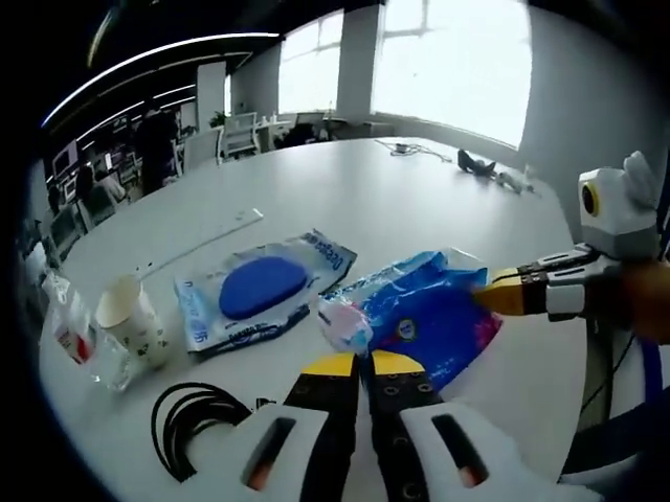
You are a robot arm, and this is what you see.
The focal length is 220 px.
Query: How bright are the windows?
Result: The windows are overexposed and look almost pure white.
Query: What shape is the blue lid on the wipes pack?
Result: A rounded oval
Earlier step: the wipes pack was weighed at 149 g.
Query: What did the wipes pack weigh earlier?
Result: The wipes pack weighed 149 g.
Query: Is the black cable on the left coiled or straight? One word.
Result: Coiled
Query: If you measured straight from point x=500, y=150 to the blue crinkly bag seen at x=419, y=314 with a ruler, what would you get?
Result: about 213.9 centimetres
